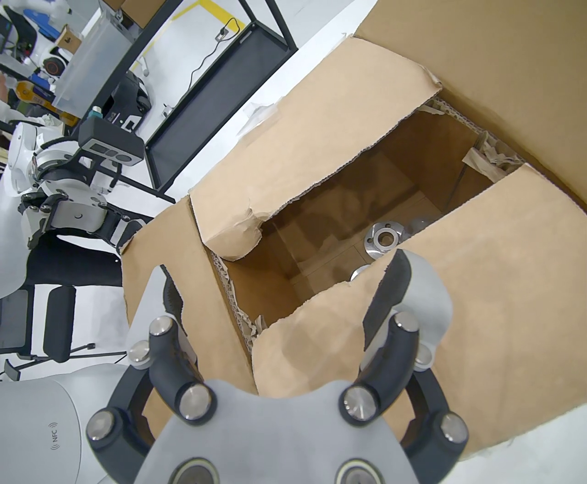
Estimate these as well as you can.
[request] Where along the depth axis is the point at (x=498, y=327), counting from the camera?
[reply] 11.3 cm.
[request] Quick one: depth of the office chair at (x=49, y=320)?
[reply] 79.1 cm.
[request] Figure out whether the point at (x=304, y=100) or the point at (x=56, y=392) is nearer the camera.
[reply] The point at (x=304, y=100).
[request] Depth of the point at (x=369, y=151) from the viewer?
[reply] 33.0 cm.
[request] what is distance of the point at (x=415, y=425) to the camera
[reply] 6.7 cm.
[request] How far away does the point at (x=323, y=88) sit from the point where this was shot?
[reply] 19.9 cm.
[request] For this image, determine the depth of the point at (x=301, y=209).
[reply] 36.5 cm.
